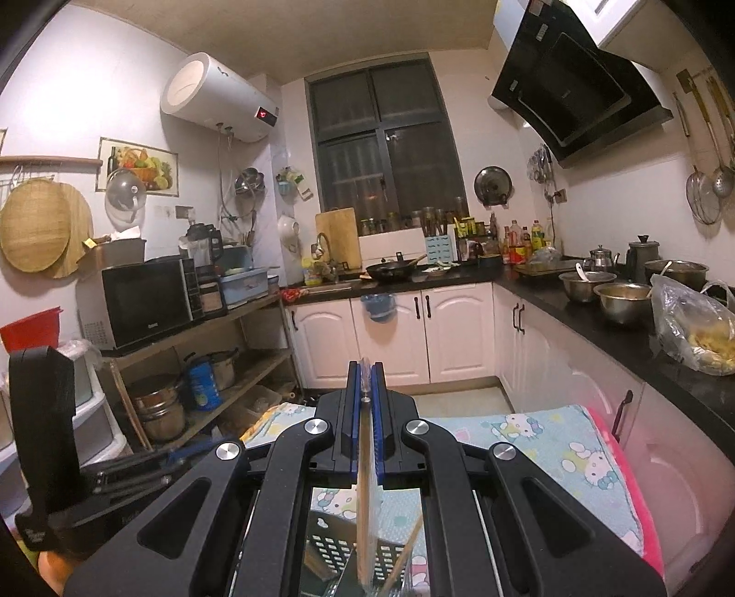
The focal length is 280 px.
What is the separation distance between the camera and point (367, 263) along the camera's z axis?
2.130 meters

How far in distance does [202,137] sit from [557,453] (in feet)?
7.354

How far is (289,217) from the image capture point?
203.2 centimetres

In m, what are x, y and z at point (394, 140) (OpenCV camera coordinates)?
(0.244, -1.327, 2.037)

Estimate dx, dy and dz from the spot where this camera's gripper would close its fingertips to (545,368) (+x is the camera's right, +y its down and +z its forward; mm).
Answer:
(617, 189, 674)

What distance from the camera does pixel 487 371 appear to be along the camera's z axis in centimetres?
157.3

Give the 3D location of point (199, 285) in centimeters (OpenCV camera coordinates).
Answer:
(-72.5, -7.3, 108.6)

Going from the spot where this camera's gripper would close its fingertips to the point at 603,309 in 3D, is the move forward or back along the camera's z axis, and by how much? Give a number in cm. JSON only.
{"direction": "forward", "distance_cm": 32.8}

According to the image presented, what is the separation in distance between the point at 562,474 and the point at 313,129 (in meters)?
2.608

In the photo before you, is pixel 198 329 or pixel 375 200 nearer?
pixel 198 329

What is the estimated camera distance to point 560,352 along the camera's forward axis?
0.690 metres

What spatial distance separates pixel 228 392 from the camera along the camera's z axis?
3.801 ft

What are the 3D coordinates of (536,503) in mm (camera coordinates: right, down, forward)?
(45, 53, 49)

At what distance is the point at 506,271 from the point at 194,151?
6.736 feet

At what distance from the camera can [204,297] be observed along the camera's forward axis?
3.616 ft

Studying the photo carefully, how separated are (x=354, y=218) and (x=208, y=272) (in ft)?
4.069

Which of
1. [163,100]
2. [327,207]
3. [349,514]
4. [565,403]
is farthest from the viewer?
[327,207]

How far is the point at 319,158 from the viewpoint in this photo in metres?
2.182

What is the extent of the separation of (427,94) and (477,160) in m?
0.766

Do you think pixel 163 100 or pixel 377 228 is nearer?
pixel 163 100

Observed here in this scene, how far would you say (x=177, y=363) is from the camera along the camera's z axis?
1.224 meters

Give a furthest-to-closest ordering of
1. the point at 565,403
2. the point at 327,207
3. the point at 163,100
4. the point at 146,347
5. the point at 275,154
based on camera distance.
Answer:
the point at 327,207, the point at 275,154, the point at 163,100, the point at 146,347, the point at 565,403

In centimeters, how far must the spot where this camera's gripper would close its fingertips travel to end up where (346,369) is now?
166.5

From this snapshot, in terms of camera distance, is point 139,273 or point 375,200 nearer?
point 139,273

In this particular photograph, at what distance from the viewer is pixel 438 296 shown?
1537 millimetres

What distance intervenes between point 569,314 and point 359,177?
79.01 inches

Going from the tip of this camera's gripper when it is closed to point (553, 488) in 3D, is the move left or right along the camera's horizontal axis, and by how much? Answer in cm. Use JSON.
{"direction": "right", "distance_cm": 4.7}
